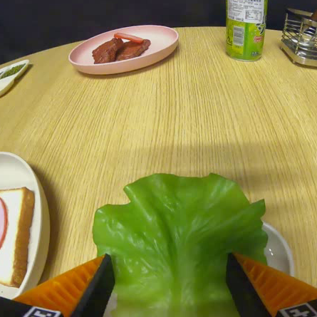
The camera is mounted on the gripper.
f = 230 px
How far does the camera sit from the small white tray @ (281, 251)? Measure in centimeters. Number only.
13.1

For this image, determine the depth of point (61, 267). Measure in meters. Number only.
0.173

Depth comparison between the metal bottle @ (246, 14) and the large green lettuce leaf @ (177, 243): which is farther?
metal bottle

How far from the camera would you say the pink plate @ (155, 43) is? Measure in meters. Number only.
0.406

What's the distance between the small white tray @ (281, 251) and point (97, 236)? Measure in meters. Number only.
0.127

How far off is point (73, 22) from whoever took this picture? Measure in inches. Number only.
21.9

